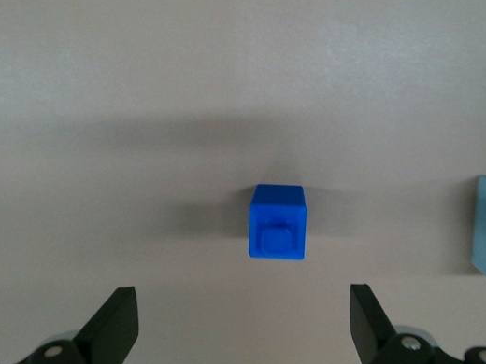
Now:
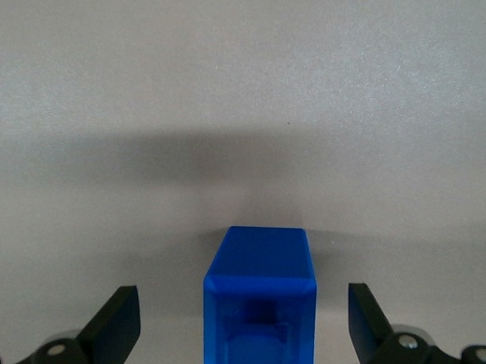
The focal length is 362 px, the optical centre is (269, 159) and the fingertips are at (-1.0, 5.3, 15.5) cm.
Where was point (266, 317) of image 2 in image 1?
[281, 224]
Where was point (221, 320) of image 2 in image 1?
[259, 225]
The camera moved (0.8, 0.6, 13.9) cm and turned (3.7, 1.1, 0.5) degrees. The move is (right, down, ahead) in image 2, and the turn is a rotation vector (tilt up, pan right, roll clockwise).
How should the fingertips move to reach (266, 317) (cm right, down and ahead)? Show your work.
In image 1: (281, 224)
Lens distortion: small
Corrected for the turn = (281, 224) rotated by (-3.7, -1.1, -0.5) degrees = (275, 248)
Parallax in y = 248 - 317 = -69 px
Pixels from centre = 248 - 159 = 89 px
Depth = (focal length * move down - pixels from centre * move ahead) / parallax = (362 * 0.6 - 89 * 13.9) / (-69) = (217.2 - 1237.1) / (-69) = -1019.9 / (-69) = 14.8 cm
Right of the camera = (x - centre x) * depth / focal length = (266 - 269) * 14.8 / 362 = -0.1 cm
Down from the camera = (y - centre y) * depth / focal length = (317 - 159) * 14.8 / 362 = 6.5 cm
From the fingertips = (right, down, depth) - fingertips = (-0.1, 6.5, 14.8) - (-1.0, 5.3, 15.5) = (0.9, 1.2, -0.7) cm
Is that point where the fingertips would close? maybe
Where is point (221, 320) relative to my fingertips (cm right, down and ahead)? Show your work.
In image 1: (259, 225)
Lens distortion: small
Corrected for the turn = (259, 225) rotated by (-3.7, -1.1, -0.5) degrees = (253, 250)
Parallax in y = 250 - 320 = -70 px
Pixels from centre = 250 - 159 = 91 px
Depth = (focal length * move down - pixels from centre * move ahead) / parallax = (362 * 0.6 - 91 * 13.9) / (-70) = (217.2 - 1264.9) / (-70) = -1047.7 / (-70) = 15.0 cm
Right of the camera = (x - centre x) * depth / focal length = (221 - 269) * 15.0 / 362 = -2.0 cm
Down from the camera = (y - centre y) * depth / focal length = (320 - 159) * 15.0 / 362 = 6.7 cm
From the fingertips = (right, down, depth) - fingertips = (-2.0, 6.7, 15.0) - (-1.0, 5.3, 15.5) = (-1.0, 1.4, -0.5) cm
Is that point where the fingertips would close? maybe
